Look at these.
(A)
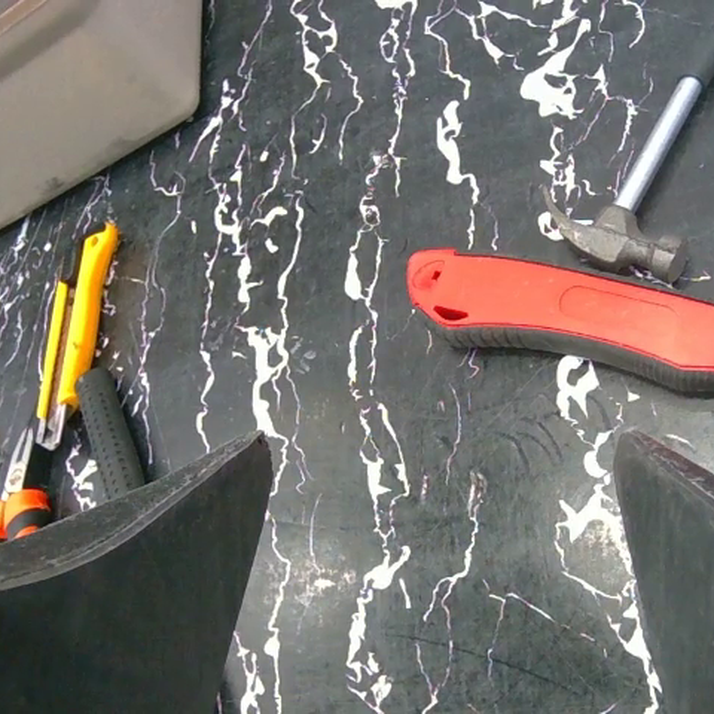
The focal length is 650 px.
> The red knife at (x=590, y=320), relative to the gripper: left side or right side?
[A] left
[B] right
B
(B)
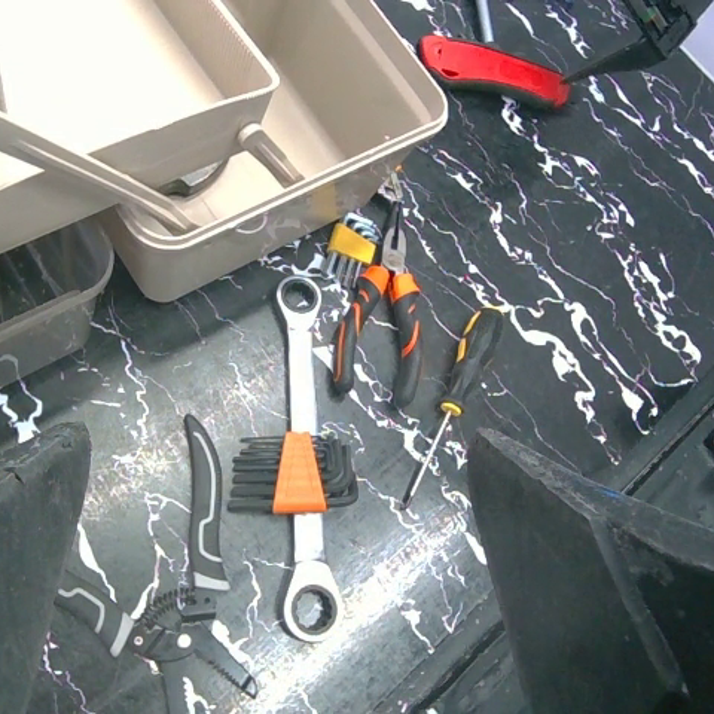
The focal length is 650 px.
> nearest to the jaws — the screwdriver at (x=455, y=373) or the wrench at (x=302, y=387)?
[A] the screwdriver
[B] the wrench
B
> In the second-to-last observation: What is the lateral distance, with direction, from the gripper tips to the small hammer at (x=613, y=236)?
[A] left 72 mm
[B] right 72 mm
B
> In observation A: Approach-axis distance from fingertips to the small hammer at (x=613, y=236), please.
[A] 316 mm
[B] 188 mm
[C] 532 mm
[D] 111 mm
D
